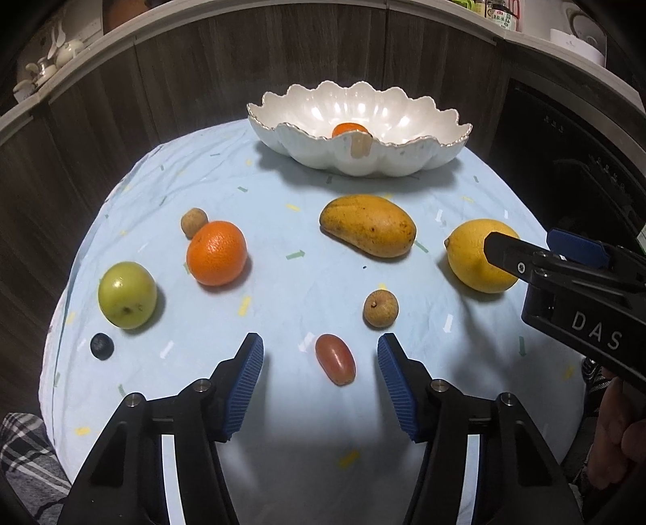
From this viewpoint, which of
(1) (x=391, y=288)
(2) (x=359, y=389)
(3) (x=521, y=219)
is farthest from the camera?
(3) (x=521, y=219)

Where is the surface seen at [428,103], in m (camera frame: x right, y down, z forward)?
(0.172, -0.268, 0.295)

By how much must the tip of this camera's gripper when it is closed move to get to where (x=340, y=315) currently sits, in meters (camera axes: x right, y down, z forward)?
(0.013, -0.009, 0.027)

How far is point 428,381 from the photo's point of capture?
0.258ft

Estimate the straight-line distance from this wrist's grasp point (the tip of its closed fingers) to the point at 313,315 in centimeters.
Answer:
2.8

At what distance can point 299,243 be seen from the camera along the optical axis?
0.197 m

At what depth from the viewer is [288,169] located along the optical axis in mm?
268

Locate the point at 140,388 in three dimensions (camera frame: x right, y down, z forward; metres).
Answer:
(-0.120, 0.076, 0.121)

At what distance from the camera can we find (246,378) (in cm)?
9.2

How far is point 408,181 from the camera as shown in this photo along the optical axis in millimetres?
249

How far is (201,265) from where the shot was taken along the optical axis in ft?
0.493

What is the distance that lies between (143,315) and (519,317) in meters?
0.276

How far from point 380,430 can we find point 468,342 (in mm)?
82

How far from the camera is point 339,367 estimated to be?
0.126 metres

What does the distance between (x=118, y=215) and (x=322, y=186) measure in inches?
10.11

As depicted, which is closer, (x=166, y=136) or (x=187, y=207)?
(x=187, y=207)

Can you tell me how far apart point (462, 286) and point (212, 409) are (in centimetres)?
17.9

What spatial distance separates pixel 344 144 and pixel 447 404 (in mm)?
197

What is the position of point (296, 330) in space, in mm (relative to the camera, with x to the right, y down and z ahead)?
(-15, 35, 151)

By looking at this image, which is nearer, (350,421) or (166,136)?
(350,421)

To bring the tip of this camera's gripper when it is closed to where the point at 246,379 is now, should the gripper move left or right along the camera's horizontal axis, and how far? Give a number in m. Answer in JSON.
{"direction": "left", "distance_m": 0.029}

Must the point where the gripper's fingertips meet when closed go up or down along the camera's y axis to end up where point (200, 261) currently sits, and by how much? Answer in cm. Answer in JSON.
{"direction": "up", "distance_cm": 4.4}

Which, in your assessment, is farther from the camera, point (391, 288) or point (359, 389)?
point (391, 288)

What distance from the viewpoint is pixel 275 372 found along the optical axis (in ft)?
0.439

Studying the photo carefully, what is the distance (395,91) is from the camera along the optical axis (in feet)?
1.068

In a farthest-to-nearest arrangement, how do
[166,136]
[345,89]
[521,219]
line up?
1. [166,136]
2. [345,89]
3. [521,219]

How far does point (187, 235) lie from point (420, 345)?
8.10 inches
